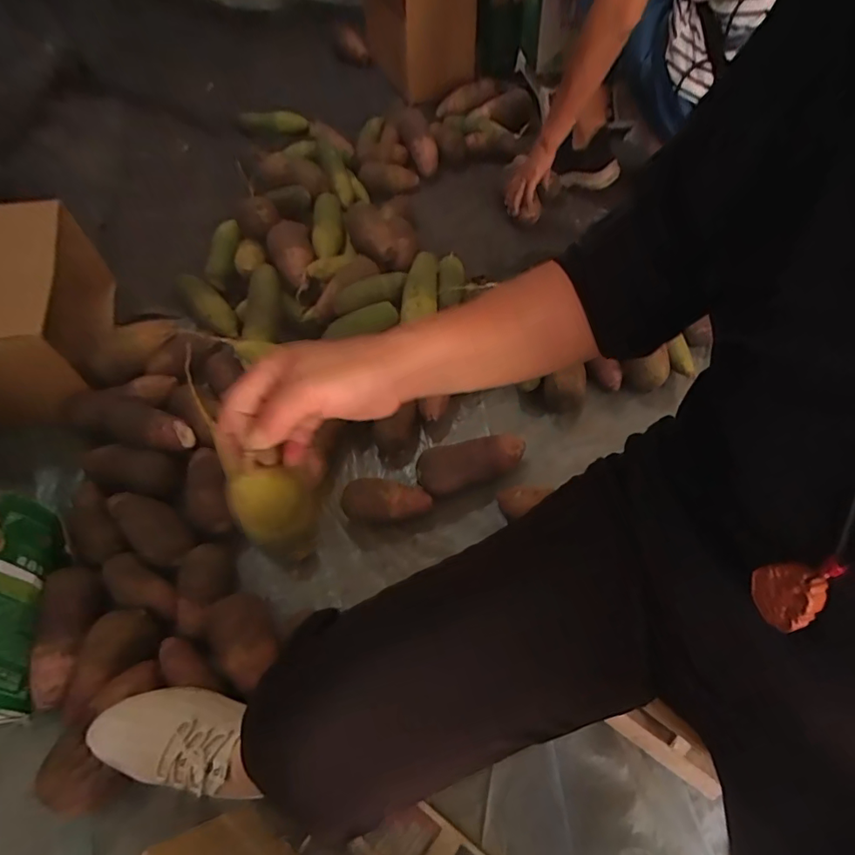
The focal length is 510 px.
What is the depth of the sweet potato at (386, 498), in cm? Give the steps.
Edges: (340, 501), (433, 501)
Actual size ~ 14.3 cm
Size in pixels = 433 - 340 = 93 px
Distance from the camera = focal length * actual size / size in pixels = 510 * 14.3 / 93 = 78.4 cm
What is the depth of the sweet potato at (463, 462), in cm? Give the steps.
Edges: (416, 476), (524, 453)
Actual size ~ 17.7 cm
Size in pixels = sqrt((524 - 416)**2 + (476 - 453)**2) = 110 px
Distance from the camera = focal length * actual size / size in pixels = 510 * 17.7 / 110 = 82.1 cm
